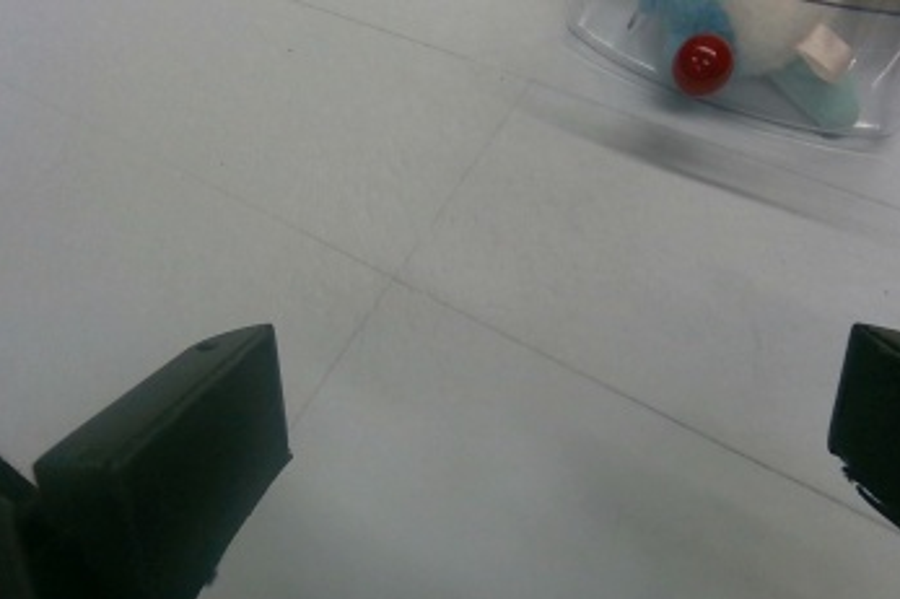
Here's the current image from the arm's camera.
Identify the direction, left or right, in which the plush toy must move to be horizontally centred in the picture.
left

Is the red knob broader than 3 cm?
No

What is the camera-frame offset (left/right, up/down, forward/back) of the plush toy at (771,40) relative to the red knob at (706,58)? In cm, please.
2.3 to the right, 1.0 up and 0.9 forward

